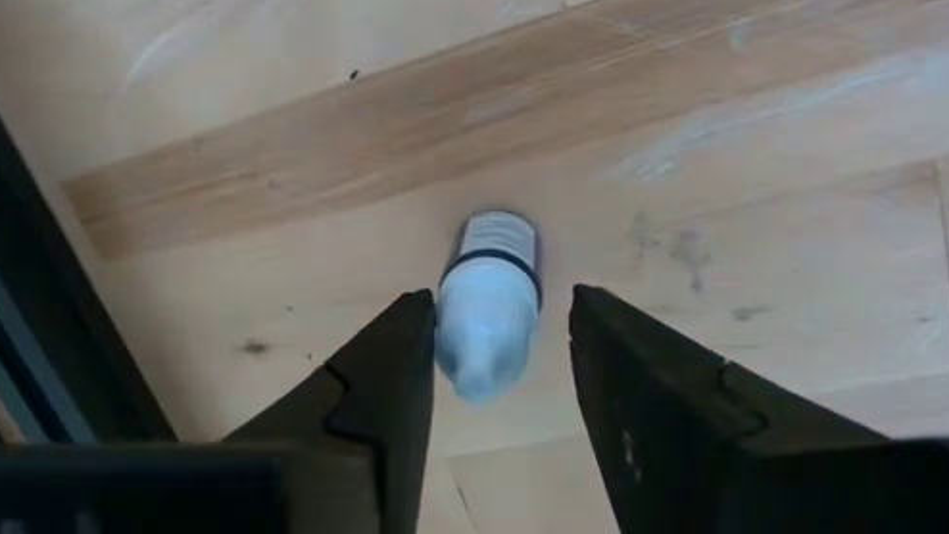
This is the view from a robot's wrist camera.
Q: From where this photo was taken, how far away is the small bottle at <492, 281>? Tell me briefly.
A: The distance between the lens and the small bottle at <492, 281> is 4.0 in.
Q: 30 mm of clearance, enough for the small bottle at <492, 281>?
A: Yes.
